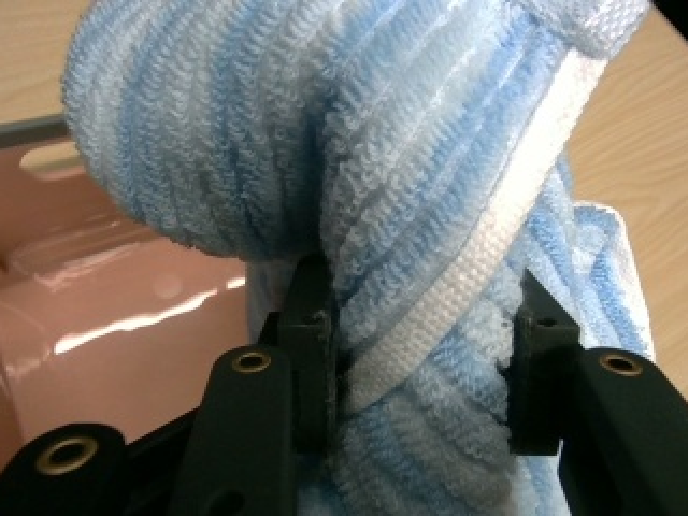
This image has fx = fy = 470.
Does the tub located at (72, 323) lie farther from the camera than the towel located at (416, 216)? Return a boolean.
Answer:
true
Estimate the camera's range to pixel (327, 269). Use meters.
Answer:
~0.090 m
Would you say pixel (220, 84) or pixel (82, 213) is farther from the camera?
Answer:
pixel (82, 213)
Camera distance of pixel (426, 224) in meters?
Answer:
~0.073 m
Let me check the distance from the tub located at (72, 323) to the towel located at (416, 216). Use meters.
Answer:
~0.257 m
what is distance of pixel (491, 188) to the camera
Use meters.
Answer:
~0.072 m
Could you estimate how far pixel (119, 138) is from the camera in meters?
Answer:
~0.087 m
